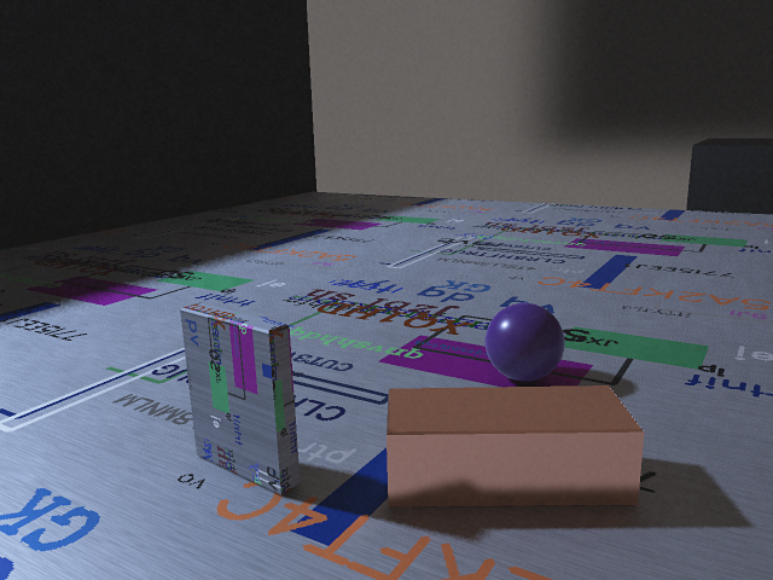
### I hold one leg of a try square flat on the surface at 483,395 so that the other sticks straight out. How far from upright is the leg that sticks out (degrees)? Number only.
0

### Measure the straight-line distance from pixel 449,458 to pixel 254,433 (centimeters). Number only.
7.3

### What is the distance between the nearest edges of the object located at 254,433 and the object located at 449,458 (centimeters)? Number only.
3.4

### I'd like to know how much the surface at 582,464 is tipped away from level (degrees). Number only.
90

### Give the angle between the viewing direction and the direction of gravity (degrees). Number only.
75

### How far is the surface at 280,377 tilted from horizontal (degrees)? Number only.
90

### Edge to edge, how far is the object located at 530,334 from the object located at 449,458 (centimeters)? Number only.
5.7

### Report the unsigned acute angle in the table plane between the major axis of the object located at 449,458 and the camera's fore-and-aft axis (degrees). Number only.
88

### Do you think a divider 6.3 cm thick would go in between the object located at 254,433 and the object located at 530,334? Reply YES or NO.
YES

